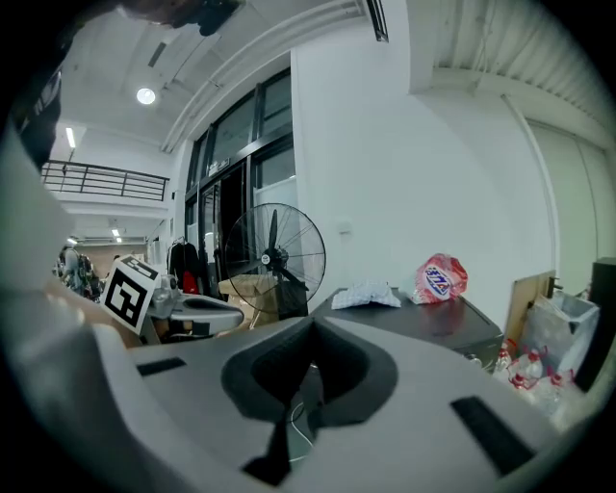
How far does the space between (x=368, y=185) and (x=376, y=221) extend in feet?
0.937

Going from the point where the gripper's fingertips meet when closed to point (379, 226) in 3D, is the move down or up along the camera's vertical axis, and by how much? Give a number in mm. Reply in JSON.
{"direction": "up", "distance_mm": 185}

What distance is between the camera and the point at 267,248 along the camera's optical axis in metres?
1.020

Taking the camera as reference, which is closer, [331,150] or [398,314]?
[398,314]

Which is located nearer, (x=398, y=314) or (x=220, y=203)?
(x=398, y=314)

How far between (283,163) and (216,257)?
185.8 cm

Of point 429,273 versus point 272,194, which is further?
point 272,194

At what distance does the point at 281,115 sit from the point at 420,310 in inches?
113.71

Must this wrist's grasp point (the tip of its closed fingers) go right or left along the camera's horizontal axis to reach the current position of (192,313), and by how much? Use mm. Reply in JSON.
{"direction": "left", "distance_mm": 157}

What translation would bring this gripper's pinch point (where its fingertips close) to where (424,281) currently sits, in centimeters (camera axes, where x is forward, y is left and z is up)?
(36.2, -43.2, -8.7)

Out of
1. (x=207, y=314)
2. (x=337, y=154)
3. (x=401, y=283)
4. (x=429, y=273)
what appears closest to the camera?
(x=207, y=314)

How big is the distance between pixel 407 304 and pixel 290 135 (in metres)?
2.102

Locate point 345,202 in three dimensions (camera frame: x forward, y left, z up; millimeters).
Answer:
(1086, -242, 329)

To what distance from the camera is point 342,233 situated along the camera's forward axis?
1.103m

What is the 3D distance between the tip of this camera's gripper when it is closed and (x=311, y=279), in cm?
86.3

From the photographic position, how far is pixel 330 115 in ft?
3.612

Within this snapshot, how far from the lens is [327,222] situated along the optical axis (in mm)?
1152

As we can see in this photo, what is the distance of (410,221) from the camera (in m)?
0.892

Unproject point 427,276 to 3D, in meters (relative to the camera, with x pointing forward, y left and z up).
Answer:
(0.470, -0.439, -0.122)

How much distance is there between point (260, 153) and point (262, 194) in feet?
2.082

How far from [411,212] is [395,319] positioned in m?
0.791

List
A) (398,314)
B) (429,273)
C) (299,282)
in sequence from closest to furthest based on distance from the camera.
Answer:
(398,314), (429,273), (299,282)

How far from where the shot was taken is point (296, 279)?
3.183ft

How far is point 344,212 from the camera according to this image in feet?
3.584

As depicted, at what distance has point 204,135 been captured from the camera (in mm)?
2823

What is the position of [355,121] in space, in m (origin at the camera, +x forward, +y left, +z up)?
(1.009, -0.362, 1.070)

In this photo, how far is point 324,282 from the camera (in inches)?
46.14
